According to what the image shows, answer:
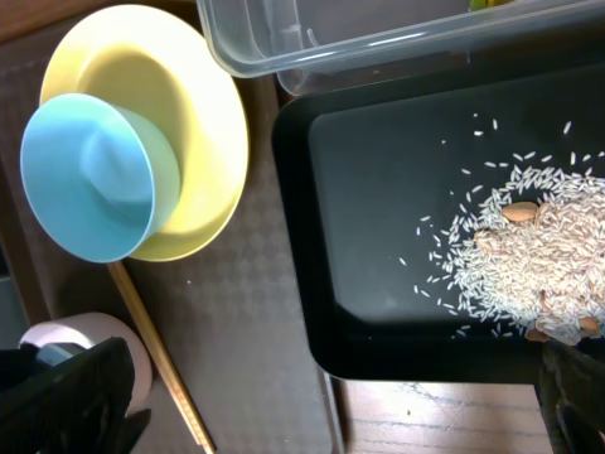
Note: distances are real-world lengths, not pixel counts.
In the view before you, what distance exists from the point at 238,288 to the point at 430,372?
158 millimetres

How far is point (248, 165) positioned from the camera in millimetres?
304

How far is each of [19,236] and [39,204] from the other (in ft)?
0.349

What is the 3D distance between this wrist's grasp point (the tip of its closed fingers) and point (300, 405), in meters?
0.270

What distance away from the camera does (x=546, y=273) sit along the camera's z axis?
244 millimetres

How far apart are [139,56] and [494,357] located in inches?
13.10

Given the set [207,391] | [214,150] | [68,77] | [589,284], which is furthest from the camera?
[207,391]

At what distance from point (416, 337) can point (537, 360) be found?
0.260 ft

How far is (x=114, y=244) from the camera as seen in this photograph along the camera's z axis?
32.6cm

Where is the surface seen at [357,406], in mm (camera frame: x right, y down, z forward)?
(45, 144, 326)

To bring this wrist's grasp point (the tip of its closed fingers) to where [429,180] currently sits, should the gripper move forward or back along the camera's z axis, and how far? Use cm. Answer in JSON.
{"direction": "forward", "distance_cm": 16.8}

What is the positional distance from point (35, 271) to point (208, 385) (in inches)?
7.97

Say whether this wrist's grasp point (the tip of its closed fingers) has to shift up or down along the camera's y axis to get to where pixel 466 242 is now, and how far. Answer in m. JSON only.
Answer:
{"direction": "up", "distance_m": 0.024}

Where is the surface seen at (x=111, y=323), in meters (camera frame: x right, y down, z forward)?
(-0.169, 0.086, 0.374)

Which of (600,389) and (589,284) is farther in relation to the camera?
(589,284)

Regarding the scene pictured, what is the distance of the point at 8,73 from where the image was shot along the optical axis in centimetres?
36.4

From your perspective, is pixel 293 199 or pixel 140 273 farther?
pixel 140 273

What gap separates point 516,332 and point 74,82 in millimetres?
378

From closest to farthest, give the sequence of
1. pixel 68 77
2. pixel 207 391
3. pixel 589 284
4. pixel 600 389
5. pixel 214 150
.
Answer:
1. pixel 600 389
2. pixel 589 284
3. pixel 214 150
4. pixel 68 77
5. pixel 207 391

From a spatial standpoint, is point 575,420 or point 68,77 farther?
point 68,77

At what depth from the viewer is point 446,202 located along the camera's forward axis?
26.2 cm

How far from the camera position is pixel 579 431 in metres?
0.078

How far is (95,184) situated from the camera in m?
0.355

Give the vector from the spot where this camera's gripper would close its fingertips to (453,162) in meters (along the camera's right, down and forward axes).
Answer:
(0.090, -0.076, 0.160)

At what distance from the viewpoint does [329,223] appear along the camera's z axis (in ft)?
0.968

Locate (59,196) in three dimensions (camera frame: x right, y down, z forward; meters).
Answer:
(-0.192, -0.025, 0.336)

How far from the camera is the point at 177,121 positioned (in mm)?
314
